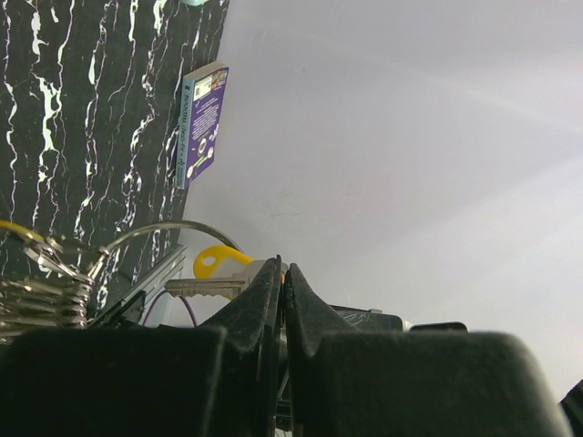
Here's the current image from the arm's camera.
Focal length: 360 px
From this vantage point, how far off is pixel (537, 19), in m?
Looks like 0.600 metres.

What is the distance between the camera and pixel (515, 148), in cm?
Maybe 66.1 centimetres.

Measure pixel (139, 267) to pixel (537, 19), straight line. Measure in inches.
They're about 31.5 inches apart.

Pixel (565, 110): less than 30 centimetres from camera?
Nope

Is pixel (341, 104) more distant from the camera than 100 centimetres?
Nope

